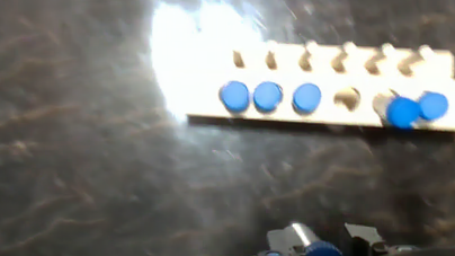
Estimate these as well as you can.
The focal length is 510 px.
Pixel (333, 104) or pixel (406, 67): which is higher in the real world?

pixel (333, 104)

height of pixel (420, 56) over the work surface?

0.023 m

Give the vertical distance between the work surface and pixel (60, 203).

0.000 m

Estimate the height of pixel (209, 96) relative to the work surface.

0.083 m

